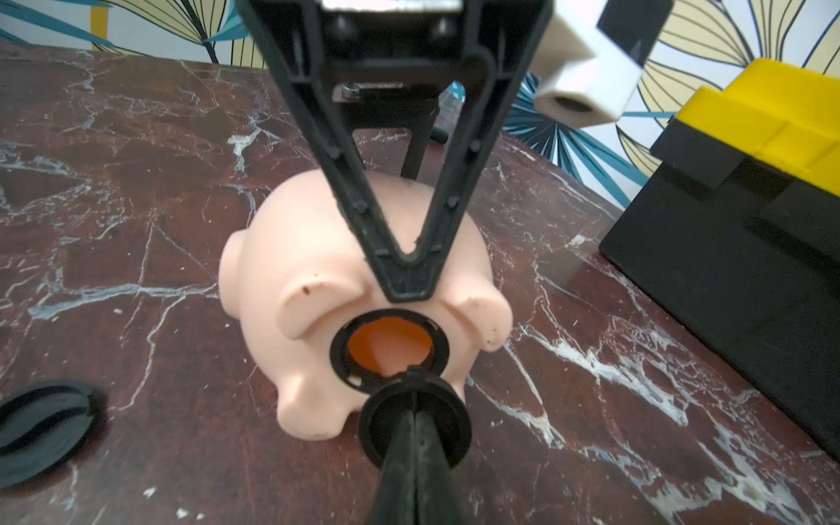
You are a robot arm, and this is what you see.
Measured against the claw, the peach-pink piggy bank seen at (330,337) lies left.
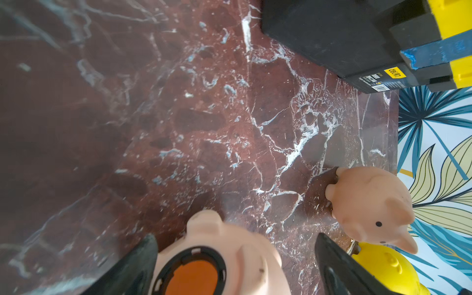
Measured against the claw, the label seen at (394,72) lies right.
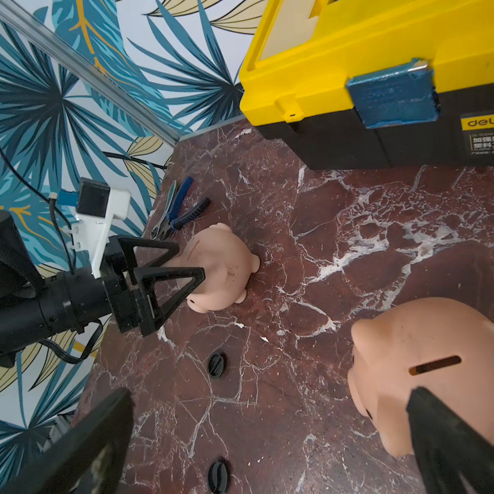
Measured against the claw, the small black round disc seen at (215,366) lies left.
